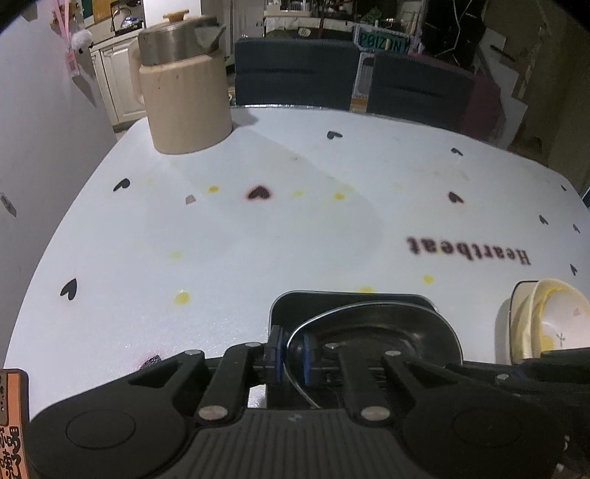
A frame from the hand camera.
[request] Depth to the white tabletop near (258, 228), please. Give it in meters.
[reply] 0.318m
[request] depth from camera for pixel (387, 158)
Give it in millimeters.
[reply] 420mm
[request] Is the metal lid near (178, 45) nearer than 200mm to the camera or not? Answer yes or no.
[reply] No
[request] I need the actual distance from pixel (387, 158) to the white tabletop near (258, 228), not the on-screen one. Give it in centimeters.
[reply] 26.3cm
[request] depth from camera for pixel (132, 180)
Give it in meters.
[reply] 0.375m
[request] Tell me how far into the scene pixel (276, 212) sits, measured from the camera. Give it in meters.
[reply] 0.334m
